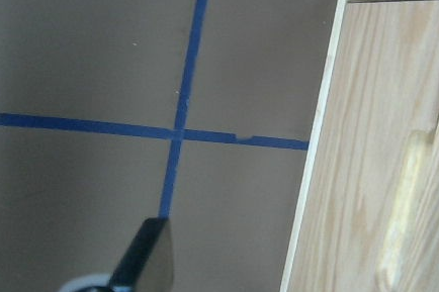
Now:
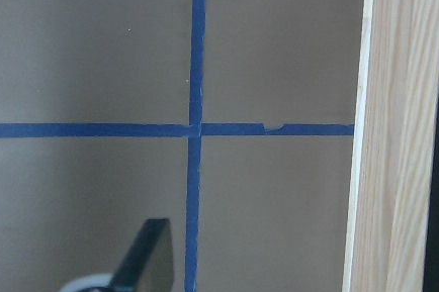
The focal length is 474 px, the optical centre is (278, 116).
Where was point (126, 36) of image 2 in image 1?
[131, 49]
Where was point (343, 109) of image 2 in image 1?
[300, 128]
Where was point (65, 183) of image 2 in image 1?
[59, 169]
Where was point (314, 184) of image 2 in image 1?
[270, 188]
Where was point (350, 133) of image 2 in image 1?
[304, 148]
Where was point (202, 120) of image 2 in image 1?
[185, 126]
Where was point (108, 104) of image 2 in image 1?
[107, 105]
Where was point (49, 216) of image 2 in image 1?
[40, 198]
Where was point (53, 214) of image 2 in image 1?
[44, 196]
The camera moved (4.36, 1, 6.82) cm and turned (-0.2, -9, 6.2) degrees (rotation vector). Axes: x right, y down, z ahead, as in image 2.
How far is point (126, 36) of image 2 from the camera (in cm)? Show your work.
Match in image 1: (131, 49)
Lens distortion: small
Without the rotation = (131, 49) rotated by (0.2, 9, -6.2) degrees = (203, 62)
Parallax in x = 203 − 126 = 77 px
Pixels from centre = 203 − 278 = -75 px
Depth = (focal length × move right − pixels from centre × move ahead) / parallax = (474 × 4.36 − (-75) × 6.82) / 77 = (2066.64 − (-511.5)) / 77 = 2578.14 / 77 = 33.5 cm
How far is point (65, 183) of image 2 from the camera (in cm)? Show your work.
Match in image 1: (59, 169)
Lens distortion: small
Without the rotation = (59, 169) rotated by (0.2, 9, -6.2) degrees = (150, 183)
Parallax in x = 150 − 65 = 85 px
Pixels from centre = 150 − 278 = -128 px
Depth = (focal length × move right − pixels from centre × move ahead) / parallax = (474 × 4.36 − (-128) × 6.82) / 85 = (2066.64 − (-872.96)) / 85 = 2939.6 / 85 = 34.6 cm
